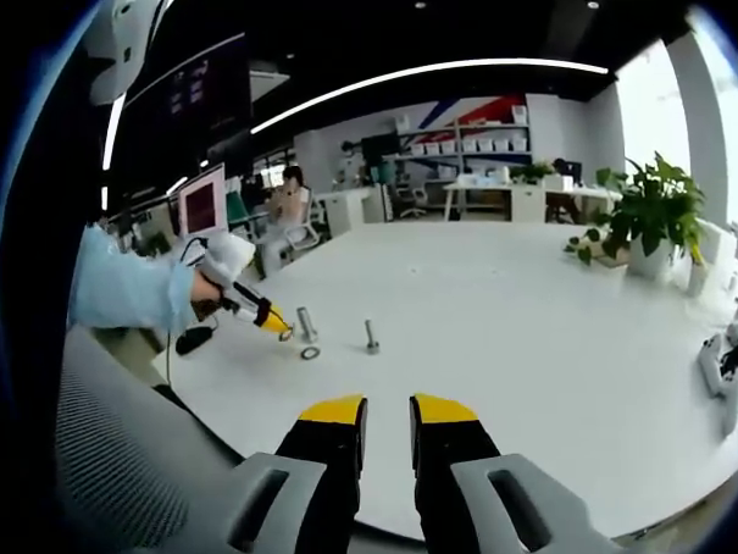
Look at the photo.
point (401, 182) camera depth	5.44 m
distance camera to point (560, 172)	2.58 m
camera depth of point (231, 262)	0.34 m
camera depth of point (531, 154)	4.05 m
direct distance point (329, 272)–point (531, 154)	5.31 m
